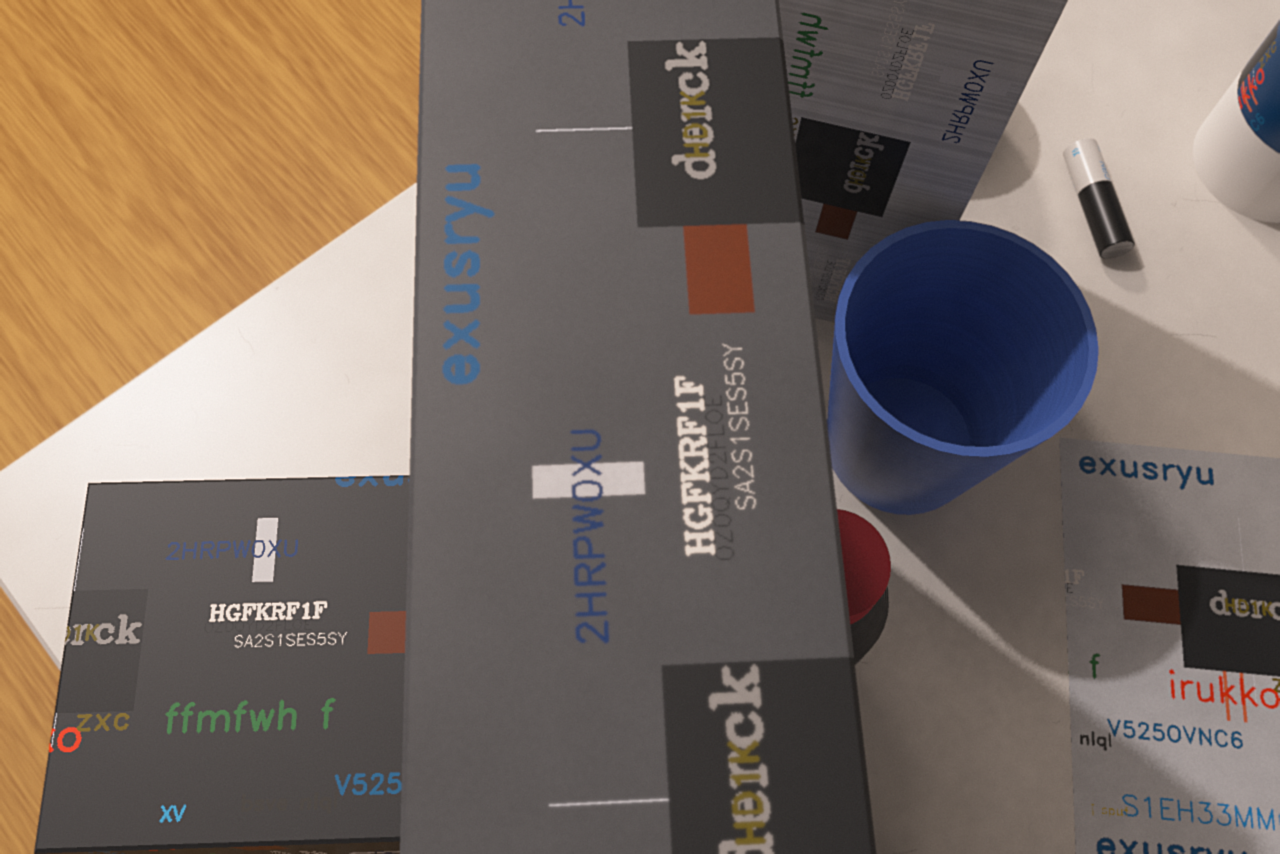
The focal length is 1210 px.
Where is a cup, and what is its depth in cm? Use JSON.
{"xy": [952, 362], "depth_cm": 45.3}
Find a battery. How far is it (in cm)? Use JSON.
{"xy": [1098, 198], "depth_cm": 49.4}
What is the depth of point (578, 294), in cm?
17.0
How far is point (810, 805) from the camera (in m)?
0.144
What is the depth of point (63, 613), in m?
0.435
